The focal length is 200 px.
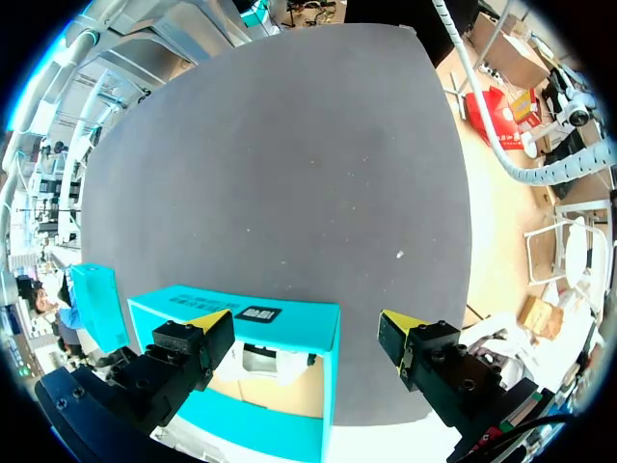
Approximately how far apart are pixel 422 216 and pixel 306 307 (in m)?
0.232

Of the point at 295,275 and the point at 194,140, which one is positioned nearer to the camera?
the point at 295,275

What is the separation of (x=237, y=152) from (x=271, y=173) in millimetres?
88

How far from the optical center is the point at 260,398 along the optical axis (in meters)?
0.348

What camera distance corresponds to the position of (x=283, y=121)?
33.0 centimetres

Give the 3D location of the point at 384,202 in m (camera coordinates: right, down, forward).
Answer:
(0.120, -0.053, 0.297)

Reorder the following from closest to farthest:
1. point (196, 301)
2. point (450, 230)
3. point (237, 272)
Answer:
point (450, 230) → point (196, 301) → point (237, 272)

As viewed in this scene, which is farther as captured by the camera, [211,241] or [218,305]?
[211,241]

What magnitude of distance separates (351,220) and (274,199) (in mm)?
132

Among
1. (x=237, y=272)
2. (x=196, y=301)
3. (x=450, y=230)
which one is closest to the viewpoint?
(x=450, y=230)

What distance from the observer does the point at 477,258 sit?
0.926 metres

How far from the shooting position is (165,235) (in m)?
0.399

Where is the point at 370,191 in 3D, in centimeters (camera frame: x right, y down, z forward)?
(9.9, -6.9, 30.2)

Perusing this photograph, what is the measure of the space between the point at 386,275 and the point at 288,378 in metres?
0.207

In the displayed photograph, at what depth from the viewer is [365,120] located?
0.299 meters

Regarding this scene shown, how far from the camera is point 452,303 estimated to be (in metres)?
0.272

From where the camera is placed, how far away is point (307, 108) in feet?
1.051

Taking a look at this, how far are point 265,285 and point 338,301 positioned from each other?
0.128 metres

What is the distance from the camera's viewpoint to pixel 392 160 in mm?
292

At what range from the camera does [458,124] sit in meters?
0.906

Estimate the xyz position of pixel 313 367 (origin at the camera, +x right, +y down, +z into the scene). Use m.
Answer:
(0.013, 0.244, 0.321)

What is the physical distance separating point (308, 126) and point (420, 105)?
0.708 feet

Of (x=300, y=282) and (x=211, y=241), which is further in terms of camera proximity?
(x=211, y=241)
